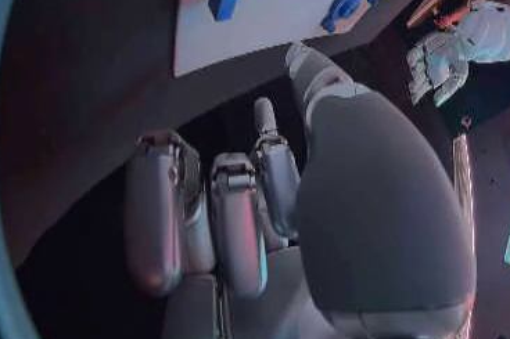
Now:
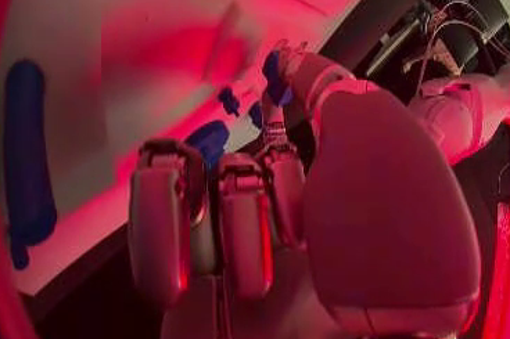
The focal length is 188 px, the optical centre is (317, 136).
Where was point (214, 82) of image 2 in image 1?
out of view
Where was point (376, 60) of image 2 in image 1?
[418, 11]
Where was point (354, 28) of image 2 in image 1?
out of view
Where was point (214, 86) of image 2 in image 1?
out of view
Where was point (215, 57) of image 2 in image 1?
out of view
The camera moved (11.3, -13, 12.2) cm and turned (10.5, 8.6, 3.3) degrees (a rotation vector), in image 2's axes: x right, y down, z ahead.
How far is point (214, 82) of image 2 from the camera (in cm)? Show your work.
Same point in image 1: out of view, so can't triangulate
Estimated depth ≈ 12.3 cm
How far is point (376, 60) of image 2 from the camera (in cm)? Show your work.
Same point in image 1: (418, 11)
Lens distortion: too large to triangulate
Estimated depth ≈ 145.3 cm
